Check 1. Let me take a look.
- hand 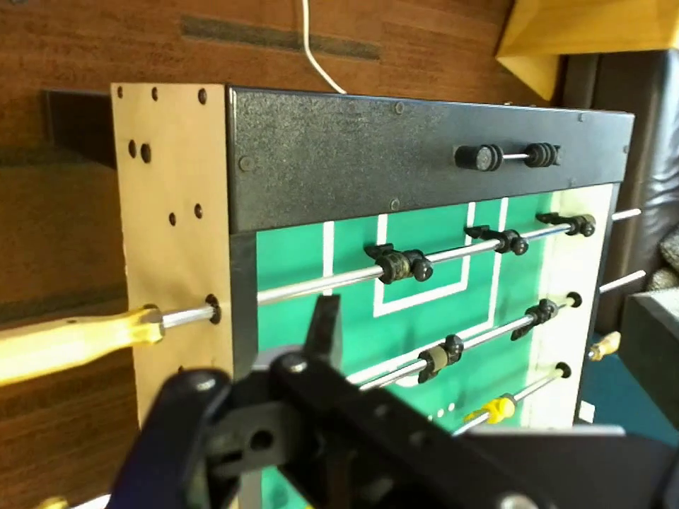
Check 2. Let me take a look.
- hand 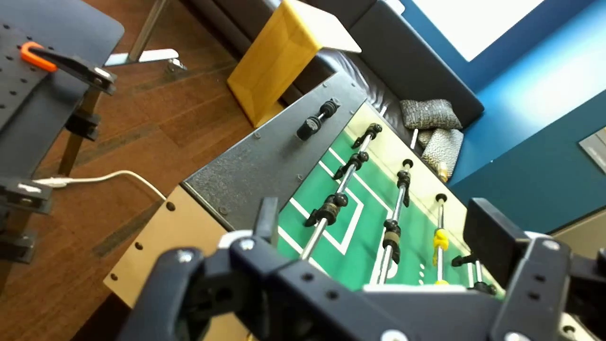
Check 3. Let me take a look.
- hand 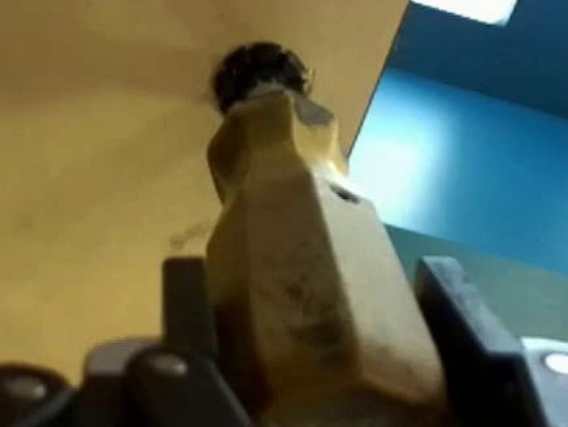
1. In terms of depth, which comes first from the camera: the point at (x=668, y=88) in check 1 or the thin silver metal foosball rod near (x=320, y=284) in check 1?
thin silver metal foosball rod near (x=320, y=284) in check 1
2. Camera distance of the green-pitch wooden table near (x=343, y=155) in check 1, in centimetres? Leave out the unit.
49.5
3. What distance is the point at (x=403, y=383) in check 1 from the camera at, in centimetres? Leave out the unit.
83.0
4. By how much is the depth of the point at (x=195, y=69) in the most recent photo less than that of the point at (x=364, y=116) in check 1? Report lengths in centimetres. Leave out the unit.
20.9
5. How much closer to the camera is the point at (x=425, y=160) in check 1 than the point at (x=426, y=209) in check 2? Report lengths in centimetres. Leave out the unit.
55.9
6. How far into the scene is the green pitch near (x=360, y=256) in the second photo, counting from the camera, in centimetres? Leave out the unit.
77.8
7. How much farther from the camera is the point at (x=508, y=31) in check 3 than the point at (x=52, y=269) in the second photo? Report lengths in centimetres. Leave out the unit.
285.0
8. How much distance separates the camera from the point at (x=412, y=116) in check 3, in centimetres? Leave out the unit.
343.8
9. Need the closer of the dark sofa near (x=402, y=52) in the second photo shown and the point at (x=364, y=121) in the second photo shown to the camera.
point at (x=364, y=121) in the second photo shown
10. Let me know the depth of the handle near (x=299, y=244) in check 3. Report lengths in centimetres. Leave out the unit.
16.6
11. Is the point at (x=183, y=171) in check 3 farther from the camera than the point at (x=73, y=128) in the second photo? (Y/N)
N
